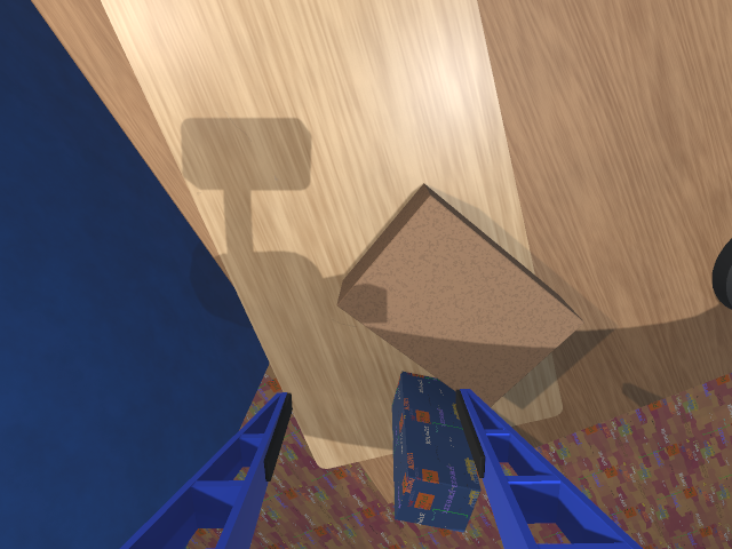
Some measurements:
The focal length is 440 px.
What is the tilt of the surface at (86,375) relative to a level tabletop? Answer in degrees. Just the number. 90
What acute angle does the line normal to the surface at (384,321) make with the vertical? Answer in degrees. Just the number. 0
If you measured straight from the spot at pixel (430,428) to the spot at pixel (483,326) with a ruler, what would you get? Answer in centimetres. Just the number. 9.4
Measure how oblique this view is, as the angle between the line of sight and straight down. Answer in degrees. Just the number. 21
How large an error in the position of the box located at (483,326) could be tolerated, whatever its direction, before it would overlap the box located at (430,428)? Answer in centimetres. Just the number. 1.6
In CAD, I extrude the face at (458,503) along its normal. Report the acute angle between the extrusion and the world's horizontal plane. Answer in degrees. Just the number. 90
